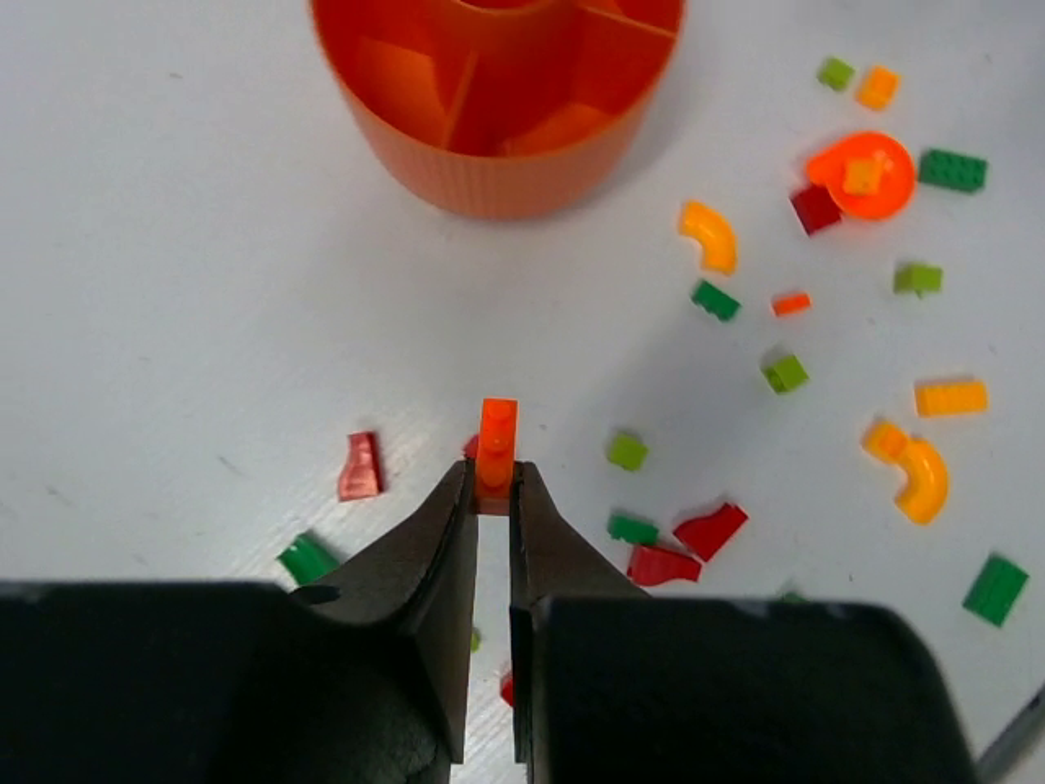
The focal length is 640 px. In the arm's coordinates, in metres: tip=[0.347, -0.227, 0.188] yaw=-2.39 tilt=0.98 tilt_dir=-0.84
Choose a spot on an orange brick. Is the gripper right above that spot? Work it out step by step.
Orange brick: pixel (498, 428)
Where the gripper would land: (504, 465)
Gap right in the picture ≈ 0.001 m
Gap up in the picture ≈ 0.010 m
Picture right, in the arm's axes = (cos(yaw), sin(yaw)) = (cos(-2.39), sin(-2.39)) = (-0.731, -0.683)
Picture up, in the arm's axes = (-sin(yaw), cos(yaw)) = (0.683, -0.731)
Move = gap right * picture right + gap up * picture up = 0.001 * (-0.731, -0.683) + 0.010 * (0.683, -0.731) = (0.006, -0.008) m
Goal = tip + move = (0.347, -0.227) + (0.006, -0.008) = (0.353, -0.235) m
Length of the move = sqrt(0.006^2 + (-0.008)^2) = 0.010 m
Lined up (within 0.02 m)? 0.010 < 0.02, so yes
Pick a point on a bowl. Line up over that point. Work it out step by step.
Bowl: pixel (492, 172)
Where the gripper would land: (504, 465)
Gap right in the picture ≈ -0.005 m
Gap up in the picture ≈ 0.114 m
Picture right, in the arm's axes = (cos(yaw), sin(yaw)) = (cos(-2.39), sin(-2.39)) = (-0.731, -0.683)
Picture up, in the arm's axes = (-sin(yaw), cos(yaw)) = (0.683, -0.731)
Move = gap right * picture right + gap up * picture up = -0.005 * (-0.731, -0.683) + 0.114 * (0.683, -0.731) = (0.082, -0.080) m
Goal = tip + move = (0.347, -0.227) + (0.082, -0.080) = (0.429, -0.307) m
Length of the move = sqrt(0.082^2 + (-0.080)^2) = 0.115 m
Already lined up (within 0.02 m)? 0.115 >= 0.02, so no
